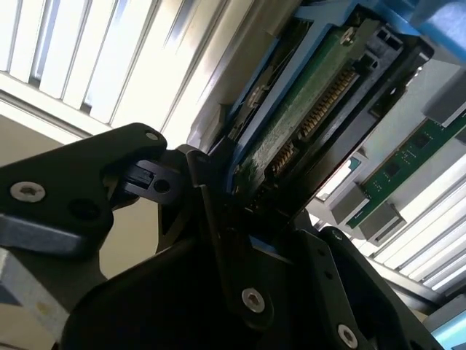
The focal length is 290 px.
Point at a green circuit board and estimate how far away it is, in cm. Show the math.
Position in the image: (431, 135)
Edge pixels: (392, 153), (412, 174)
Size in the image = sqrt((412 - 392)**2 + (174 - 153)**2) = 29 px
Physical size ~ 2.3 cm
Depth = focal length * physical size / size in the image = 290 * 2.3 / 29 = 23.0 cm
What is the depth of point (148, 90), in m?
0.229
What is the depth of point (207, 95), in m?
0.228
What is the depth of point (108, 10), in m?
0.201
